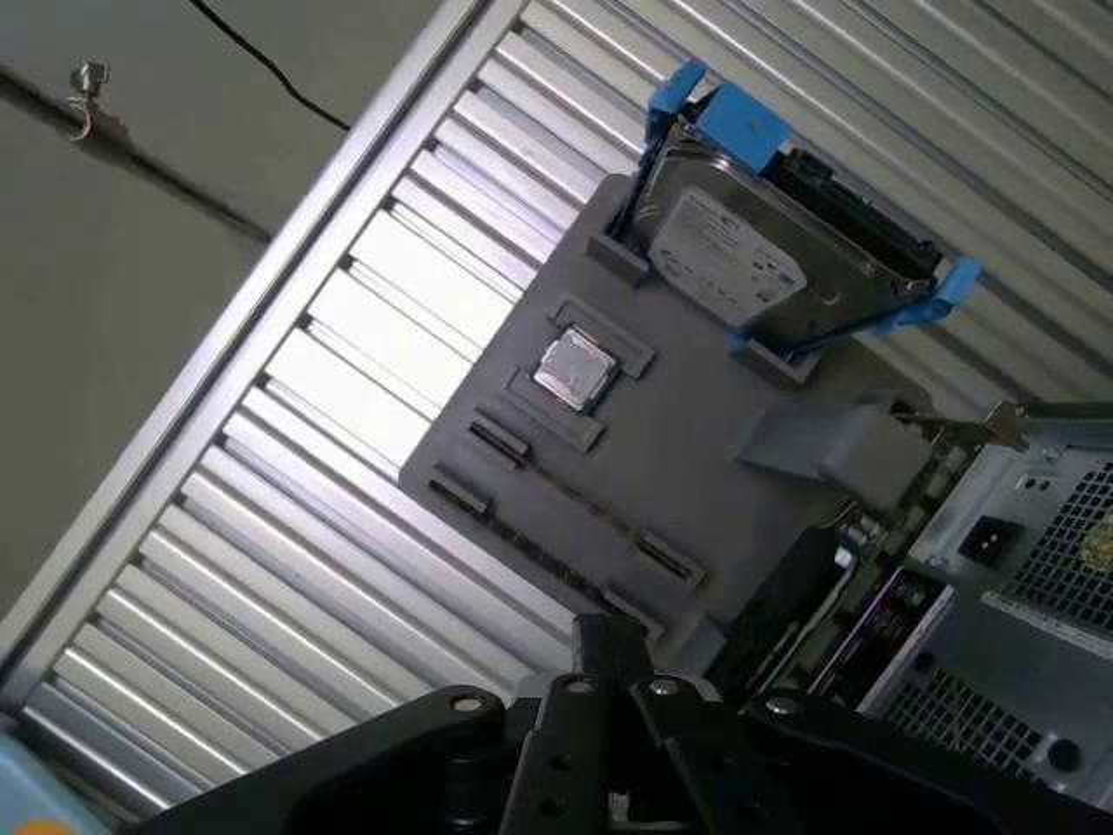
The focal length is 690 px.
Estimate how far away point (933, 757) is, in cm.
9.0
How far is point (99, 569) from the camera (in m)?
0.372
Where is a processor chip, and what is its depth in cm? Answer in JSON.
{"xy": [578, 369], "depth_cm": 35.6}
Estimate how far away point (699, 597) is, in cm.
36.9
